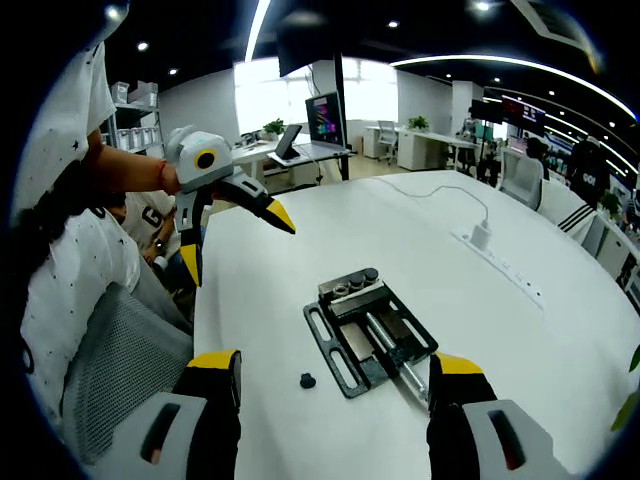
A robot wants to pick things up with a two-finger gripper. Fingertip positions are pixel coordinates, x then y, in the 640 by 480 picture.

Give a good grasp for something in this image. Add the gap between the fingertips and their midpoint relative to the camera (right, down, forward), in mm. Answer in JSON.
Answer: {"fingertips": [[292, 387], [323, 376]], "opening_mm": 39, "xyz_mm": [-25, 148, 214]}

